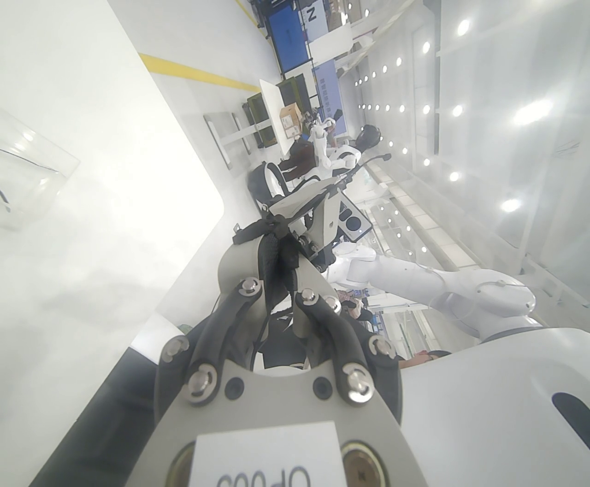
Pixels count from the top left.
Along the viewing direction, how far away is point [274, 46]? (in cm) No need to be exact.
534
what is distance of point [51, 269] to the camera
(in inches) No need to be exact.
10
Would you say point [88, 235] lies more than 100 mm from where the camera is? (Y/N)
Y.
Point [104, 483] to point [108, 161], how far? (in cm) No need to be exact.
69
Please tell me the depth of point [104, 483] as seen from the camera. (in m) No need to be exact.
0.46
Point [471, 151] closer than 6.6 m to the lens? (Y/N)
Y.
